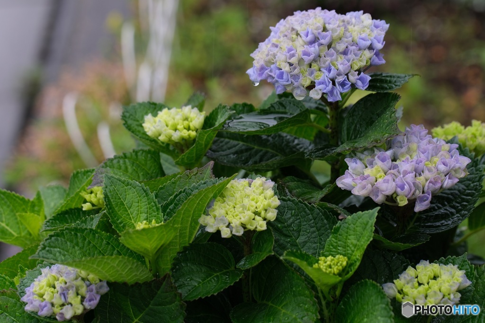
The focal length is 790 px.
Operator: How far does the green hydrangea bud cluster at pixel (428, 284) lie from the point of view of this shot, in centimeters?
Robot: 69.5 cm.
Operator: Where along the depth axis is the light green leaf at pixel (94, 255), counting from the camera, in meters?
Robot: 0.704 m.
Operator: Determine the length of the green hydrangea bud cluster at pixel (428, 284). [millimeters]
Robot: 76 mm.
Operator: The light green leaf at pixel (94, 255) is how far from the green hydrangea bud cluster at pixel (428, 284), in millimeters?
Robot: 298 mm.
